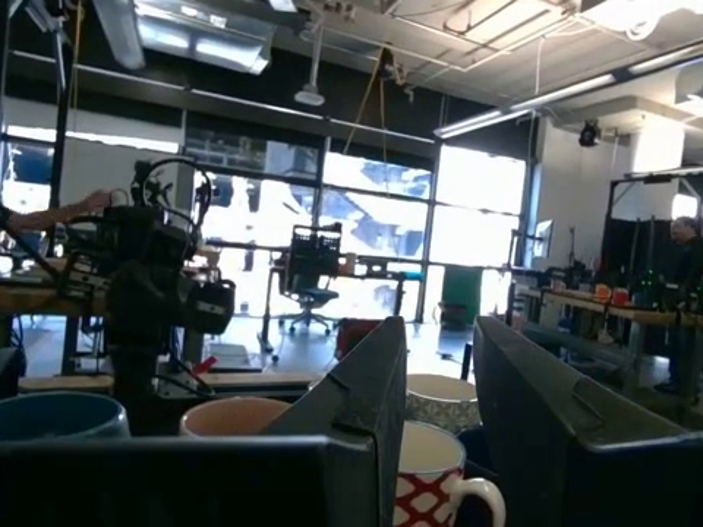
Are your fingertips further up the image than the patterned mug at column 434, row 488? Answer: yes
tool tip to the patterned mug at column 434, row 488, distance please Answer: 21.4 cm
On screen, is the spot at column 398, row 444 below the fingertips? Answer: yes
